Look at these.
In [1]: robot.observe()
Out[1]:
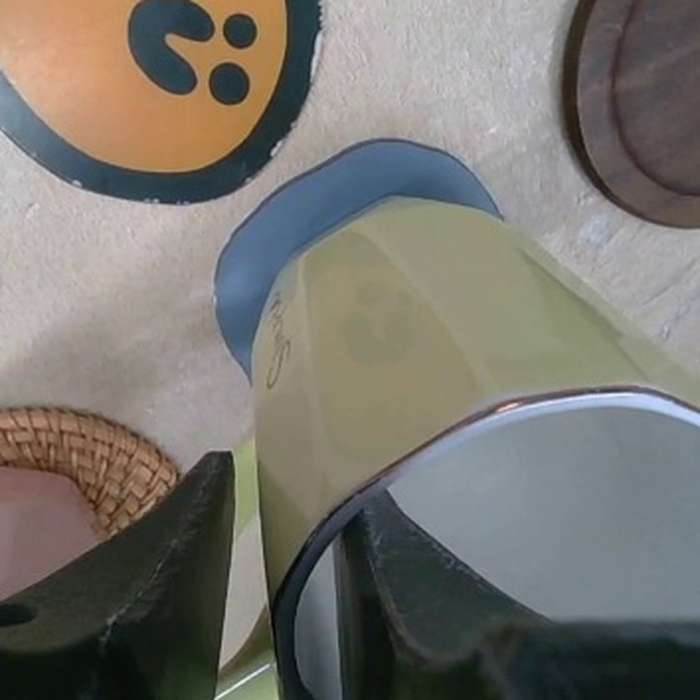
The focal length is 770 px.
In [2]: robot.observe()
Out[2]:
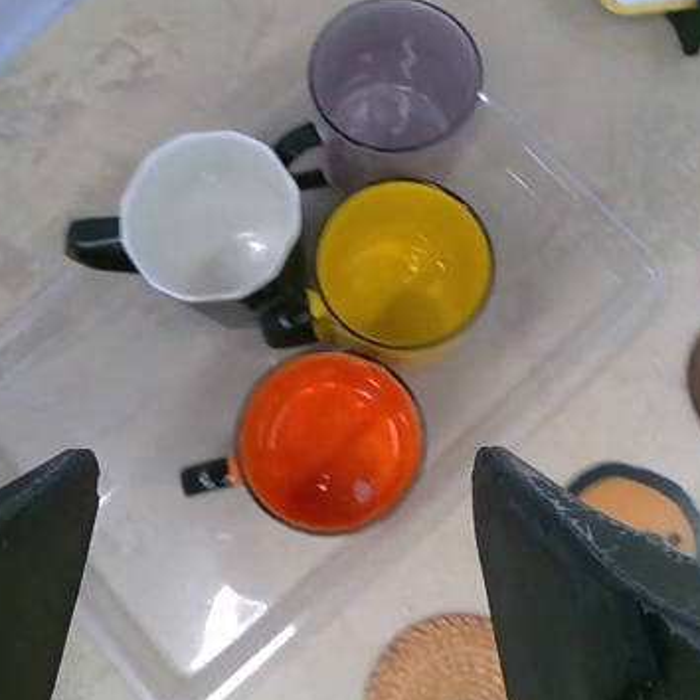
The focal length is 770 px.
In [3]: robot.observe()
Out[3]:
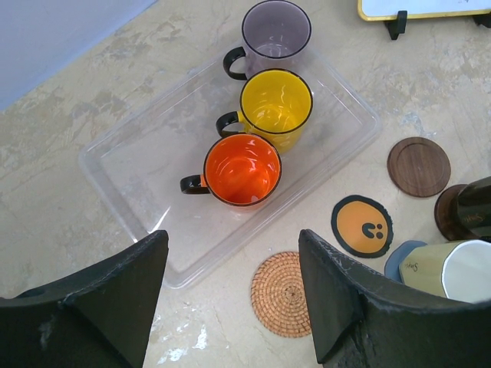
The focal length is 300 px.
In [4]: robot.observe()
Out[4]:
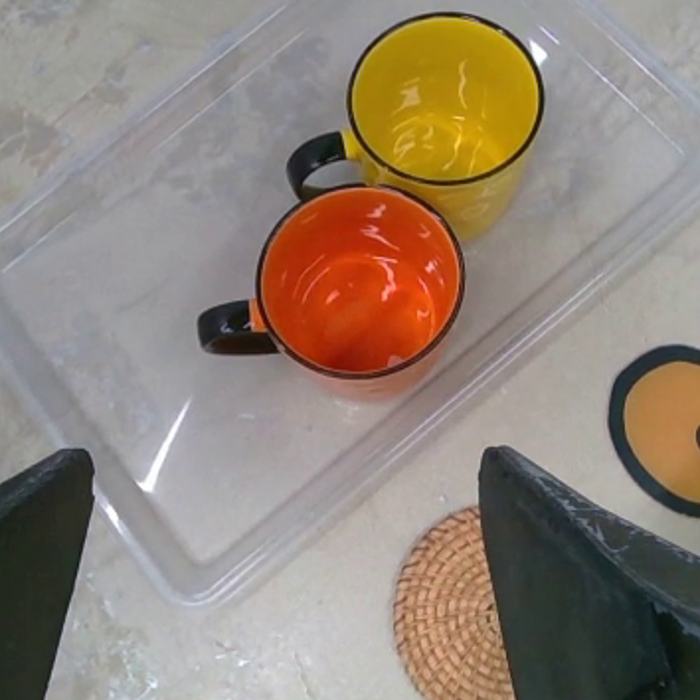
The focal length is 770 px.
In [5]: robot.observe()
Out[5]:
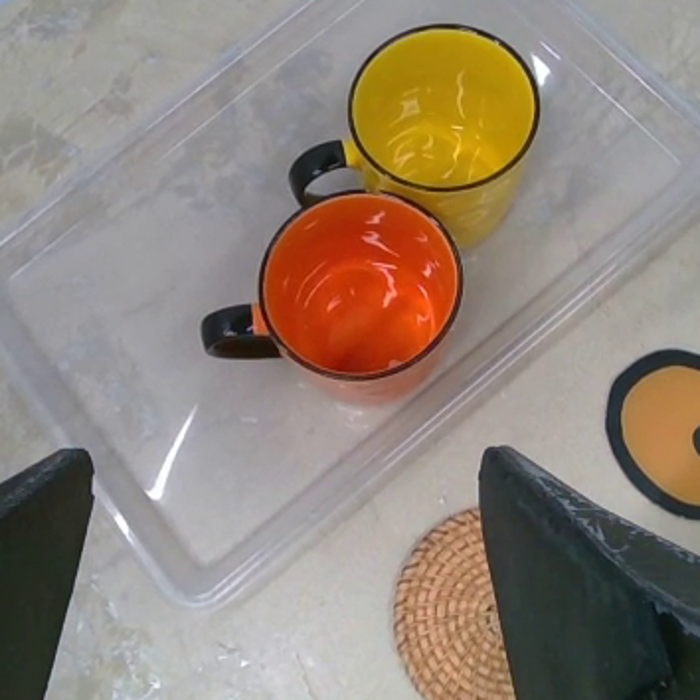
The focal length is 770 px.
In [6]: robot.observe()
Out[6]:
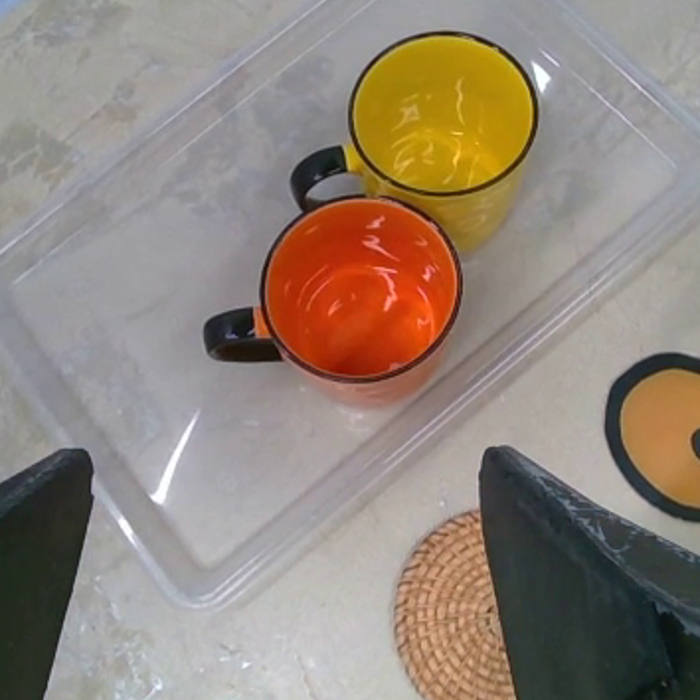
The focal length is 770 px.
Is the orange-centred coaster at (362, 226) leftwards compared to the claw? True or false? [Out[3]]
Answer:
False.
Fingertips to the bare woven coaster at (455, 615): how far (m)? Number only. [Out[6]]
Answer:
0.27
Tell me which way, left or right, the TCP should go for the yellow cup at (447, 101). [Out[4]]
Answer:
right
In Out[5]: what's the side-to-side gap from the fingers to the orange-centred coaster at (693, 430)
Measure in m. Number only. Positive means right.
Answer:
0.20
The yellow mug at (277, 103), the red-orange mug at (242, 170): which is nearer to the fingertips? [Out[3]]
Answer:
red-orange mug
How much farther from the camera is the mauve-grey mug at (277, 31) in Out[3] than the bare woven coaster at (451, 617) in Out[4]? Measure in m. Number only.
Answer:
0.06
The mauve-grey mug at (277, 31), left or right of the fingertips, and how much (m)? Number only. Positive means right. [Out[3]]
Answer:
0.05
